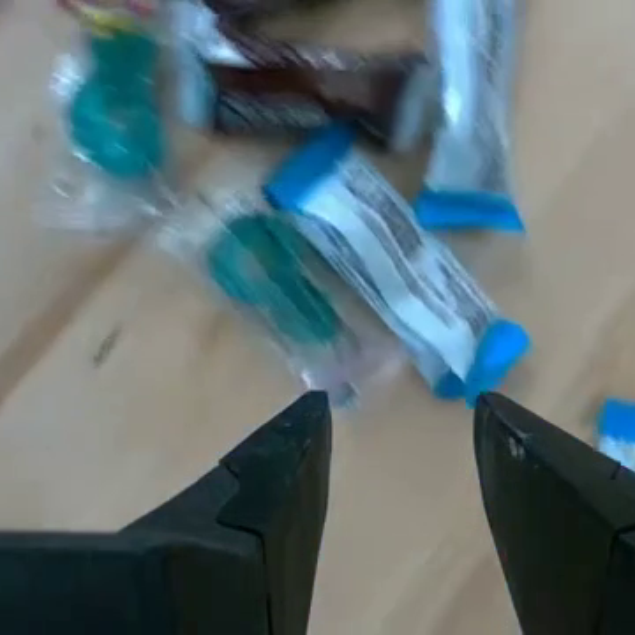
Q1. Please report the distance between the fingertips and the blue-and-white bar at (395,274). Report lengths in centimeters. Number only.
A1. 6.3

